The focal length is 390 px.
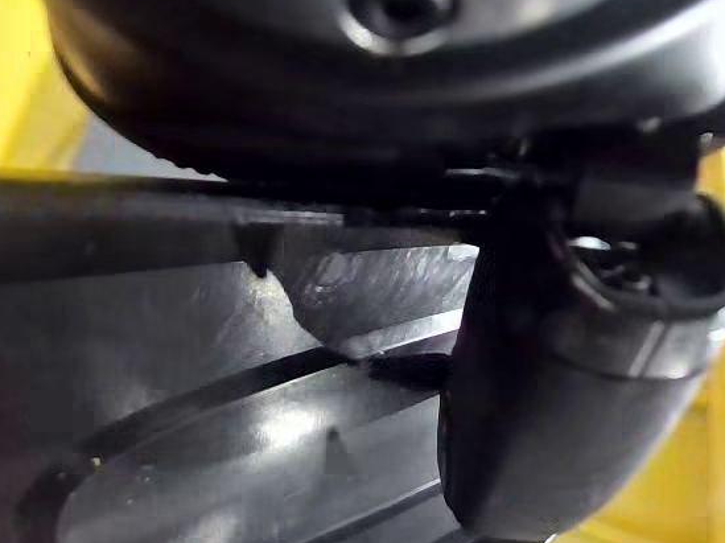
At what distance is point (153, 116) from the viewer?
0.057m

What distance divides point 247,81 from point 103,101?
26mm

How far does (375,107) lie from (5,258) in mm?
48

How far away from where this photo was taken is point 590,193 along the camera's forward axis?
50 mm

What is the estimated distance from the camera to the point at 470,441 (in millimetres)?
69

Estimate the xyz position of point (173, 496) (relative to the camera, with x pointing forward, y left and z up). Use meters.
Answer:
(0.072, 0.035, -0.042)

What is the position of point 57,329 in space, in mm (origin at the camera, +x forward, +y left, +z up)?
(56, 41, -8)

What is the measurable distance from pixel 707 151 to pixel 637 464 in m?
0.046

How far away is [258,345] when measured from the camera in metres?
0.069

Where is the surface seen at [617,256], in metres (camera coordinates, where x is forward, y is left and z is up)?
(0.051, -0.034, 0.002)

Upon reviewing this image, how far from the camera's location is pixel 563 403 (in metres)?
0.054

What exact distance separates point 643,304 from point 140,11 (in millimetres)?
65

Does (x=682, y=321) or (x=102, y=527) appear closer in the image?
(x=682, y=321)

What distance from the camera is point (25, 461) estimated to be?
0.059 m

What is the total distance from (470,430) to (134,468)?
59 millimetres

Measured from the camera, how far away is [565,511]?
0.065m

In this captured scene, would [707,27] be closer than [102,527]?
Yes

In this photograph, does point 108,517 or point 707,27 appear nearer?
point 707,27

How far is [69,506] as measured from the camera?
2.52 inches

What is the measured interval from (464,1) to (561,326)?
0.039 metres

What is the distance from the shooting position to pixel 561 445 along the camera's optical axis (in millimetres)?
58
